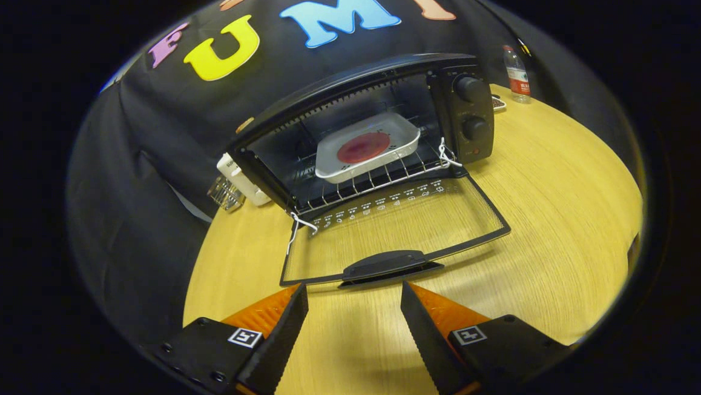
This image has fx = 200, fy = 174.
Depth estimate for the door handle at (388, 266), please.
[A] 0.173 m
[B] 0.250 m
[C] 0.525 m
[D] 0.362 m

[A]

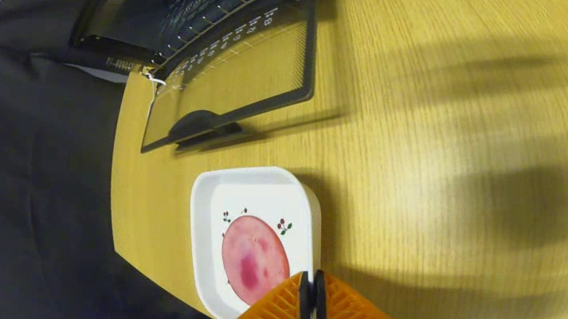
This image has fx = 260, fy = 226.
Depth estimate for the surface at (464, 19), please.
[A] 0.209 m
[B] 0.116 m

[B]

